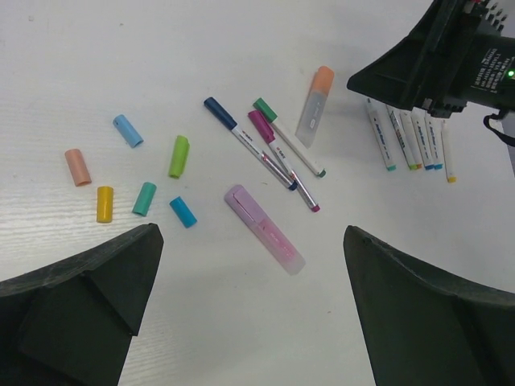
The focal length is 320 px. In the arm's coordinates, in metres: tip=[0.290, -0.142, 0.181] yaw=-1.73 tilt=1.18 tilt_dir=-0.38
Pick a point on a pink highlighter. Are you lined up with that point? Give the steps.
Pink highlighter: at (265, 229)
Where the gripper would land, going straight down: (172, 249)
Error right in the picture ≈ 0.092 m
Error up in the picture ≈ 0.024 m
Picture right, in the arm's axes = (cos(yaw), sin(yaw)) = (cos(-1.73), sin(-1.73)) = (-0.159, -0.987)
Picture up, in the arm's axes = (-sin(yaw), cos(yaw)) = (0.987, -0.159)
Move = error right × picture right + error up × picture up = 0.092 × (-0.159, -0.987) + 0.024 × (0.987, -0.159) = (0.009, -0.095) m
New position = tip + move = (0.290, -0.142) + (0.009, -0.095) = (0.299, -0.237) m
Distance to move = √(0.009² + (-0.095)²) = 0.095 m
Lined up (within 0.02 m)? 0.095 ≥ 0.02, so no
